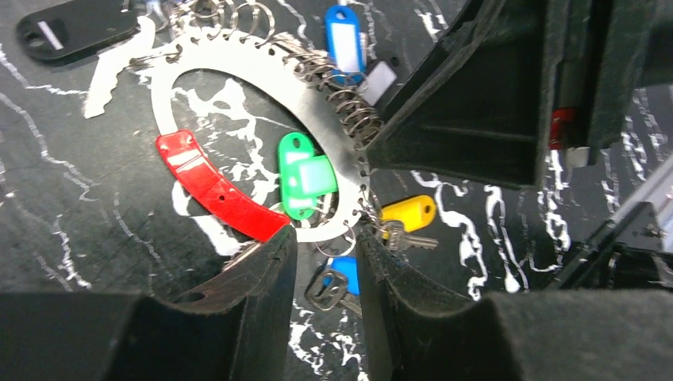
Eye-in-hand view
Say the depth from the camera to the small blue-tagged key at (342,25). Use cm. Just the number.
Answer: 20.4
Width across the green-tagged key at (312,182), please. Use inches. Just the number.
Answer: 1.1
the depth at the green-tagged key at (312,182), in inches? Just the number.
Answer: 7.6
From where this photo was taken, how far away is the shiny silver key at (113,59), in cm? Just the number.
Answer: 15.6
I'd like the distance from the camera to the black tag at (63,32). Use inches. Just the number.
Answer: 5.8
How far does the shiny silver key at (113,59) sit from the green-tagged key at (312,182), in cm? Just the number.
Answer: 11.2
